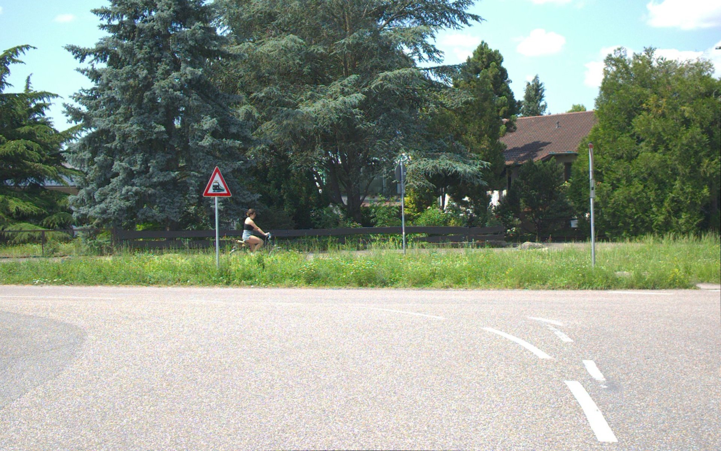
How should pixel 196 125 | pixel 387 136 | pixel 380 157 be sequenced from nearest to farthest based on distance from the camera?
pixel 196 125
pixel 387 136
pixel 380 157

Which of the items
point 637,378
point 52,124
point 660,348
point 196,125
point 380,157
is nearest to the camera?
point 637,378

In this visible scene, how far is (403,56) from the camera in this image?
55.4m

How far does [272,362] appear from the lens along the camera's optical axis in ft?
39.2

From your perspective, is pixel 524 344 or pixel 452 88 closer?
pixel 524 344

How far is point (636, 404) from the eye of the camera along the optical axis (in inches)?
379

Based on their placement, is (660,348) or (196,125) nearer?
(660,348)

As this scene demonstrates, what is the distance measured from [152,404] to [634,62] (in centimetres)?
5258

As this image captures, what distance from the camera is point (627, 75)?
60.5 metres

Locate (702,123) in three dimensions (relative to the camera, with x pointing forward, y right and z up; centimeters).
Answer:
(5830, 1559, 438)

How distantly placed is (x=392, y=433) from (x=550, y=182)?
5543 centimetres

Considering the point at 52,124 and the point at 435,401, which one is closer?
the point at 435,401

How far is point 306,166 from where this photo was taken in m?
55.9

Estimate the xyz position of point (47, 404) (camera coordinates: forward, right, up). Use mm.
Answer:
(9700, -2341, -1373)

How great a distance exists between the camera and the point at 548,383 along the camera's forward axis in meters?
10.7

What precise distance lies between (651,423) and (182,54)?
42391 millimetres

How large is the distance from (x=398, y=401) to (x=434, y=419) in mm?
911

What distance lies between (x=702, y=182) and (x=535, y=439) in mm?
50445

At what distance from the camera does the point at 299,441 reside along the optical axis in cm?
811

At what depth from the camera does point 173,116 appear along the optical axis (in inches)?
1927

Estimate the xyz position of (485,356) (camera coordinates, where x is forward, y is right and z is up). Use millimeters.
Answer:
(12463, 1236, -1303)

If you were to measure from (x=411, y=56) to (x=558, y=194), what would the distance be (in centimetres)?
1227

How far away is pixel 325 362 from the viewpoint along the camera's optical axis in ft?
39.4
